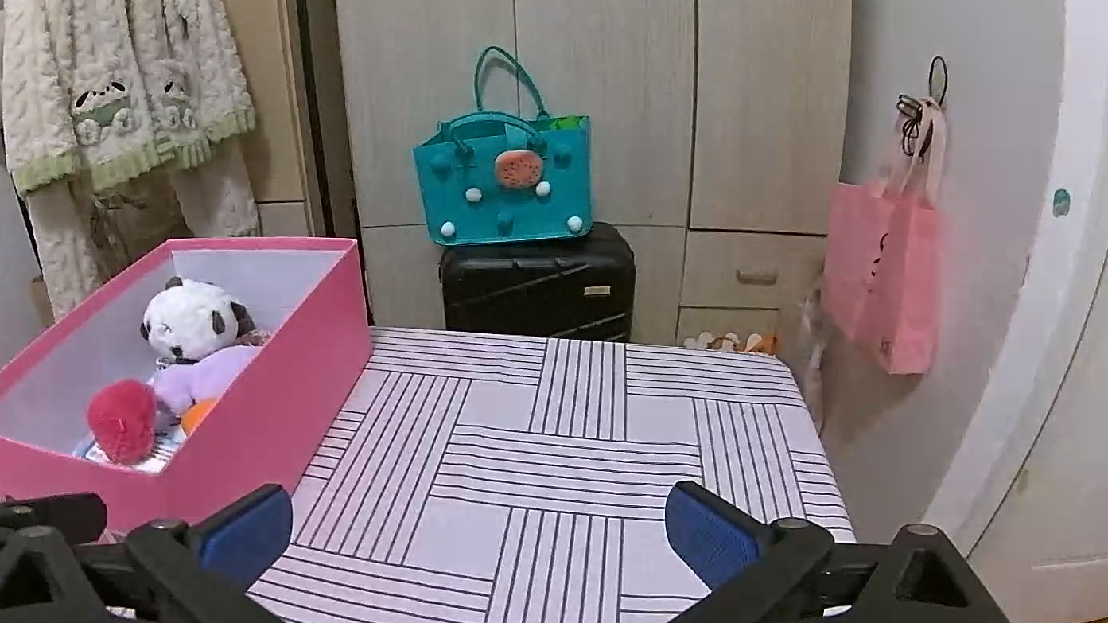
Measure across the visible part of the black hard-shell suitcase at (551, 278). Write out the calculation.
True size ≈ 35.1 cm
Opposite edges: (439, 273), (635, 283)
Apparent size = √((635 - 439)² + (283 - 273)²) = 196 px
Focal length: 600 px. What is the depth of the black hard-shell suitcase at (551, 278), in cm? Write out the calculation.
Depth = focal length · true size / apparent size = 600 · 35.1 / 196 = 107.4 cm
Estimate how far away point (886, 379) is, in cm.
86.8
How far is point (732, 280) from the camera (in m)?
1.221
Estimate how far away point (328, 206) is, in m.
1.412
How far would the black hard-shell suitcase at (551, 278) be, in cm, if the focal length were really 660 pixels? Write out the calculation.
Depth = focal length · true size / apparent size = 660 · 35.1 / 196 = 118.2 cm
